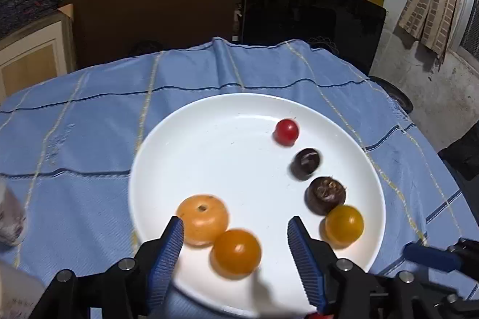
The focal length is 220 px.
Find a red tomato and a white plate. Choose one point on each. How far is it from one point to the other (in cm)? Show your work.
Red tomato: pixel (285, 134), depth ≈ 25.8 cm
White plate: pixel (216, 147), depth ≈ 25.6 cm
Gap in the image plane ≈ 8.2 cm
Depth gap = 25.8 - 25.6 = 0.2 cm
Total distance = √(gap in the image plane² + depth gap²) = √(8.2² + 0.2²) = 8.2 cm
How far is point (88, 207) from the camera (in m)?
0.195
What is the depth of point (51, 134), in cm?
25.1
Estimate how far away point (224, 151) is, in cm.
25.5
